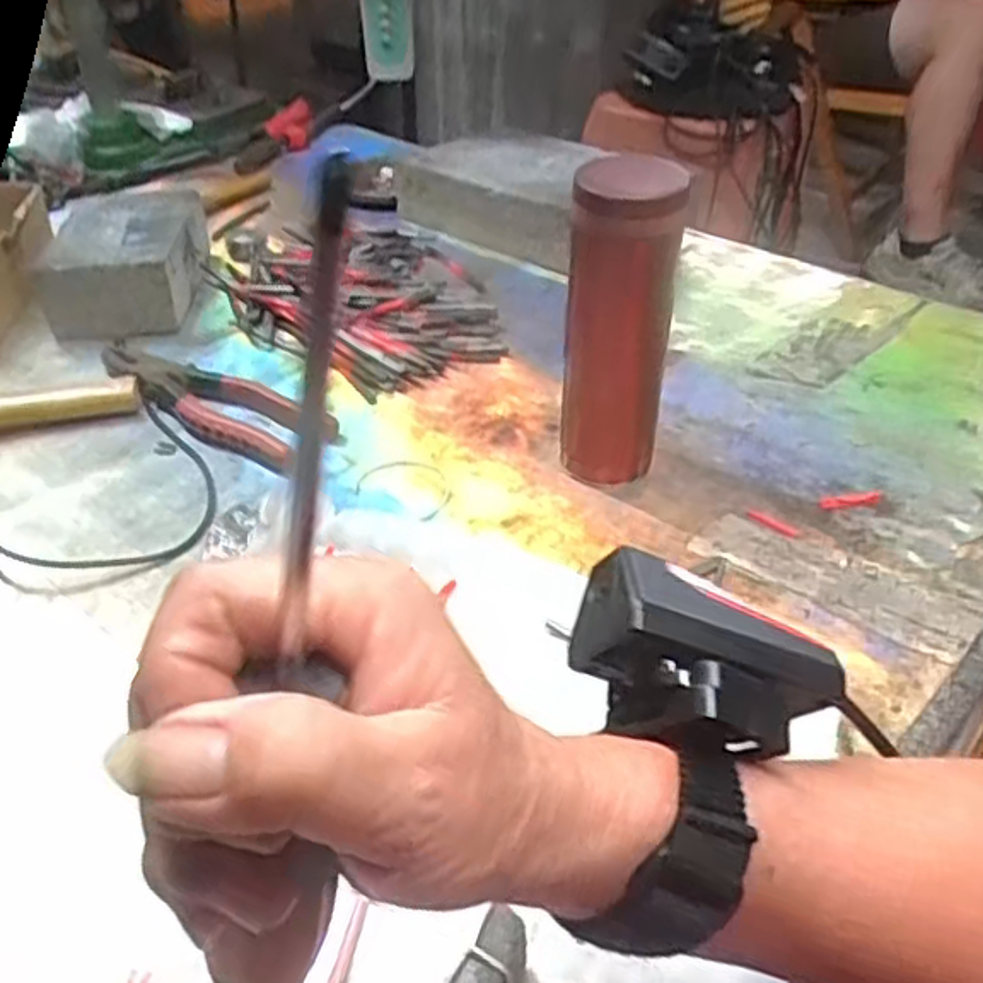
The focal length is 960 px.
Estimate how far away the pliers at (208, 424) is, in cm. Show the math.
Edge pixels: (103, 350), (295, 431)
Actual size across the view ≈ 14.4 cm
Size in the image = √((295 - 103)² + (431 - 350)²) = 208 px
Depth = focal length × actual size / size in the image = 960 × 14.4 / 208 = 66.5 cm
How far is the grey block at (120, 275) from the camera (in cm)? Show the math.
Edge pixels: (35, 264), (204, 263)
Actual size across the view ≈ 14.0 cm
Size in the image = √((204 - 35)² + (264 - 263)²) = 169 px
Depth = focal length × actual size / size in the image = 960 × 14.0 / 169 = 79.5 cm
